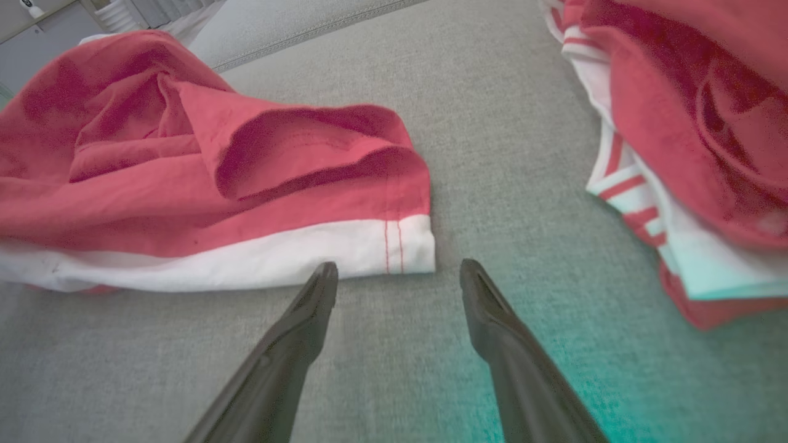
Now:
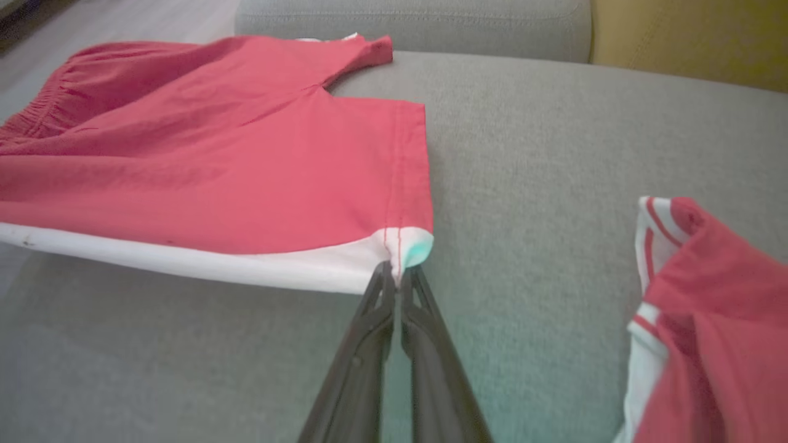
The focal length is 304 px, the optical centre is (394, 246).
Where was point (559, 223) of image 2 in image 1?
[481, 46]
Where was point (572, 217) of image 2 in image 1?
[490, 39]
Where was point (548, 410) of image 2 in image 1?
[526, 147]
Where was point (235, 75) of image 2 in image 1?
hidden
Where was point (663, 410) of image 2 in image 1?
[621, 71]
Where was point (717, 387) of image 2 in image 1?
[641, 0]
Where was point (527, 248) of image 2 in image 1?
[459, 67]
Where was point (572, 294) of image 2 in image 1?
[511, 75]
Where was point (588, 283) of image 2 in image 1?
[522, 64]
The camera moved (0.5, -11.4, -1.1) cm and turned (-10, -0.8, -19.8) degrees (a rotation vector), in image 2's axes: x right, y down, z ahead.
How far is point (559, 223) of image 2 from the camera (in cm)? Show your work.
Same point in image 1: (481, 46)
Lens distortion: small
With the camera's turn undone = (481, 46) rotated by (10, 0.8, 19.8) degrees = (579, 10)
Parallax in y = 10 - 223 = -213 px
Pixels from centre = 10 - 246 = -236 px
Depth = (focal length * move down - pixels from centre * move ahead) / parallax = (304 * (-11.4) - (-236) * (-1.1)) / (-213) = (-3465.6 - 259.6) / (-213) = -3725.2 / (-213) = 17.5 cm
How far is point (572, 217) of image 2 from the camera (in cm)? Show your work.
Same point in image 1: (490, 39)
Lens distortion: small
With the camera's turn undone = (490, 39) rotated by (10, 0.8, 19.8) degrees = (592, 5)
Parallax in y = 5 - 217 = -212 px
Pixels from centre = 5 - 246 = -241 px
Depth = (focal length * move down - pixels from centre * move ahead) / parallax = (304 * (-11.4) - (-241) * (-1.1)) / (-212) = (-3465.6 - 265.1) / (-212) = -3730.7 / (-212) = 17.6 cm
